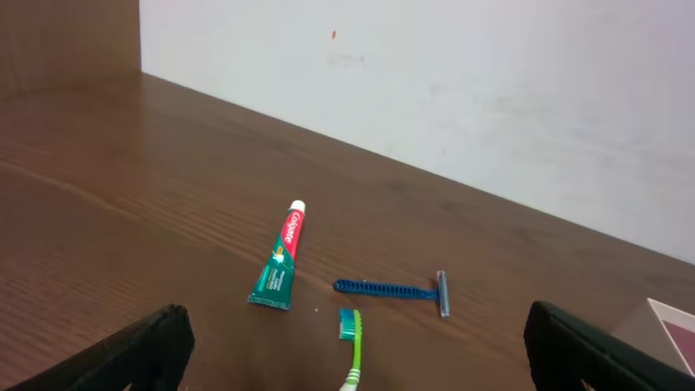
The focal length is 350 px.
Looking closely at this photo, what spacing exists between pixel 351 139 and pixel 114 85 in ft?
1.355

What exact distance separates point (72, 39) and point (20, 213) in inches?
14.03

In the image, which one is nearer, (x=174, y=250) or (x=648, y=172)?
(x=174, y=250)

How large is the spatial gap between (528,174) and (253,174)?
43.7cm

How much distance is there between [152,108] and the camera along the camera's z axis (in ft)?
1.821

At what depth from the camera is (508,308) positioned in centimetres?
37.2

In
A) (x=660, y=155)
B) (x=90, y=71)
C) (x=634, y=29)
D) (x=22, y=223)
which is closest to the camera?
(x=22, y=223)

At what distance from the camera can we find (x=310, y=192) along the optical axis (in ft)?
1.529

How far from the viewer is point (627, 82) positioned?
0.487 metres

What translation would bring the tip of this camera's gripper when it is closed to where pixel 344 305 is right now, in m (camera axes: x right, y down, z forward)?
(-0.004, 0.065, 0.223)

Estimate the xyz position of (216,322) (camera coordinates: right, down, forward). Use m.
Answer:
(-0.103, 0.097, 0.272)

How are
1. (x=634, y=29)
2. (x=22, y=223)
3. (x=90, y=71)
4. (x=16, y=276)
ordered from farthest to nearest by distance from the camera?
(x=90, y=71), (x=634, y=29), (x=22, y=223), (x=16, y=276)

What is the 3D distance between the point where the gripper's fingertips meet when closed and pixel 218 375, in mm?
190

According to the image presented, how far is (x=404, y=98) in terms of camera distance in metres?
0.572

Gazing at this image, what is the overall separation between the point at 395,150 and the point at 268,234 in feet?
1.042

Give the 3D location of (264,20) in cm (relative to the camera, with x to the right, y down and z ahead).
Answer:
(-14.0, -28.7, 57.0)

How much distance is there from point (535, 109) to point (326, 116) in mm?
336

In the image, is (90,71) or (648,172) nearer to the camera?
(648,172)

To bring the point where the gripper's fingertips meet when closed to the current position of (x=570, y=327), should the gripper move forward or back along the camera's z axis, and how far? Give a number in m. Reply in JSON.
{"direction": "back", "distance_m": 0.018}

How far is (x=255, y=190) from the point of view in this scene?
0.436 metres

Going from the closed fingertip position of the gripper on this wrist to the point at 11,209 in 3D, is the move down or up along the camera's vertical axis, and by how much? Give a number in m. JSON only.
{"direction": "up", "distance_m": 0.023}

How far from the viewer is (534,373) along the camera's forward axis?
9.1 cm

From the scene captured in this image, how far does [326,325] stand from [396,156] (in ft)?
1.268

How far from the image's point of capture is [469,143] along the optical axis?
0.581 metres

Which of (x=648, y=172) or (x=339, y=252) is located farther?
(x=648, y=172)

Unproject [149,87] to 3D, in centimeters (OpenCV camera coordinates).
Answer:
(-35.7, -19.4, 62.0)

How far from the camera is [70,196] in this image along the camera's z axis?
0.346 m
